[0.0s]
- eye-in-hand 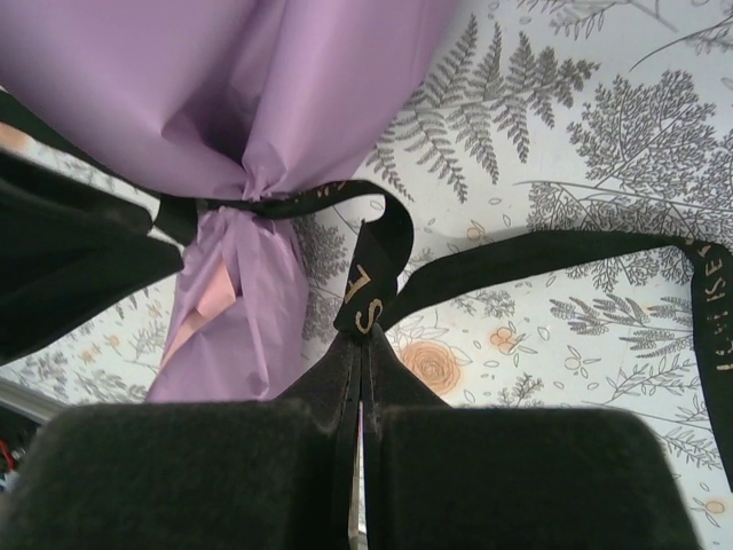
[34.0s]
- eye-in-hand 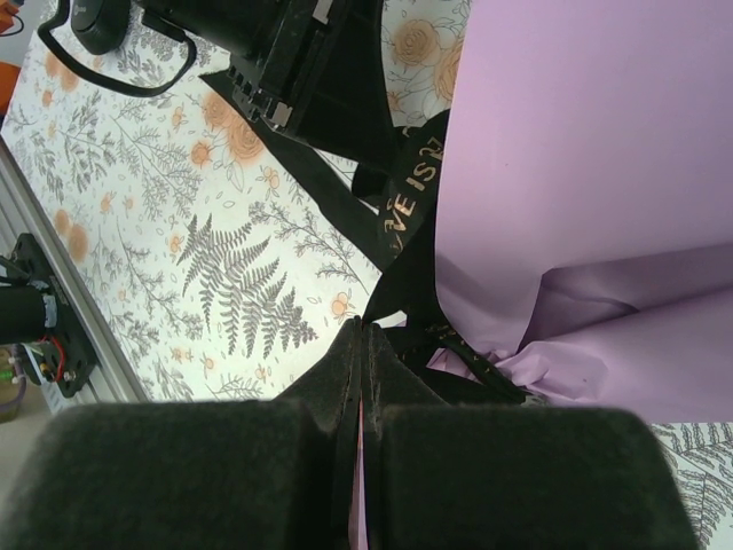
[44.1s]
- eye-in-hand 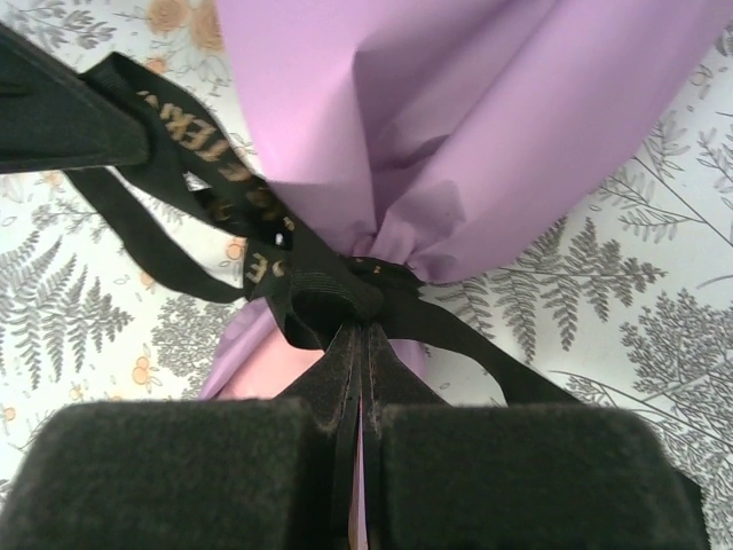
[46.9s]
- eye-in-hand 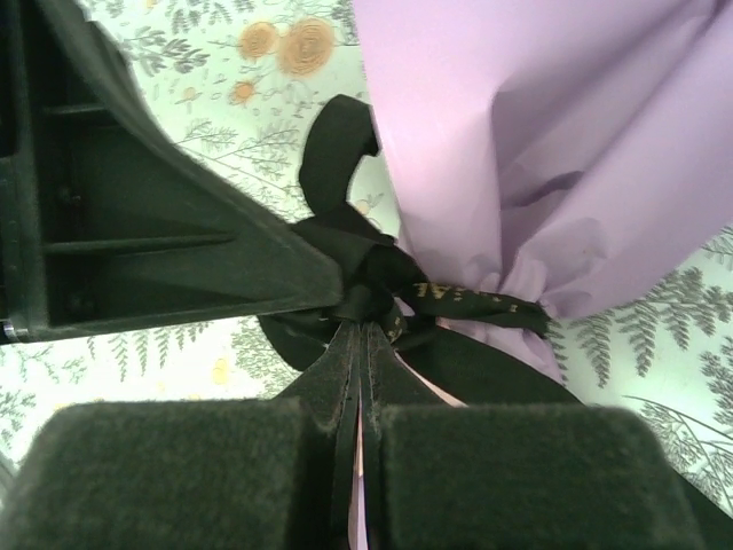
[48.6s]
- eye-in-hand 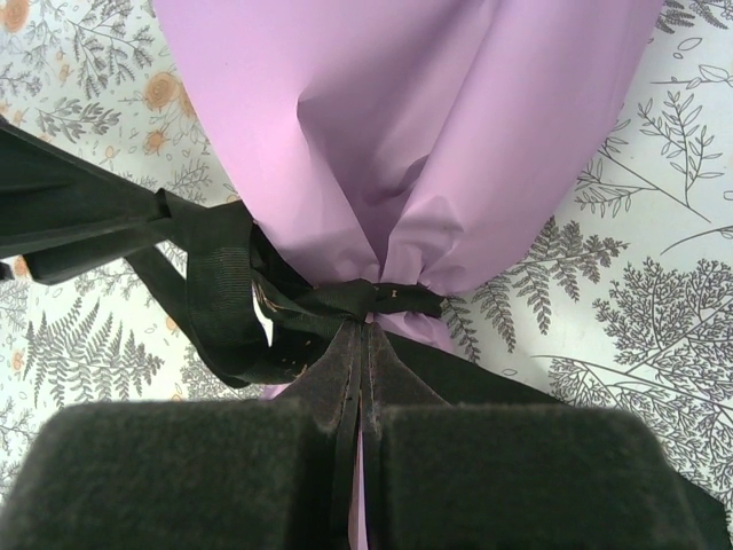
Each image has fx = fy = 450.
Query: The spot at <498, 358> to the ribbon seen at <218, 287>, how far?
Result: about 136 millimeters
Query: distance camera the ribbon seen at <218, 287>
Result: about 168 millimeters
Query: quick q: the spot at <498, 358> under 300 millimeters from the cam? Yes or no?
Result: yes
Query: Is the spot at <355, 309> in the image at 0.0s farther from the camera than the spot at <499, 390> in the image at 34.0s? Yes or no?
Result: no
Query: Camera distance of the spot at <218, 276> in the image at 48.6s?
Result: about 169 millimeters
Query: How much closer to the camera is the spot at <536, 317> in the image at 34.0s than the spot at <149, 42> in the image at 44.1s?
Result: 86 millimeters
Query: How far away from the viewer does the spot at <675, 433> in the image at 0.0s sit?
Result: about 252 millimeters
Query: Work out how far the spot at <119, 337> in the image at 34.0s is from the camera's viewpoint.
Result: about 439 millimeters
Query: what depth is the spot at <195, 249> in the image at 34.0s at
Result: about 377 millimeters
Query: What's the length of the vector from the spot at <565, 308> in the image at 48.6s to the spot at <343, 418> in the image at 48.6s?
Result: about 170 millimeters
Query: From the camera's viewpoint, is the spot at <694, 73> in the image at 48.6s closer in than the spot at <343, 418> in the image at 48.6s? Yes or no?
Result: no
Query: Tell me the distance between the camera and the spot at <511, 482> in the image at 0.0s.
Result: about 31 millimeters
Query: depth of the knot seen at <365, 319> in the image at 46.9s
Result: about 146 millimeters
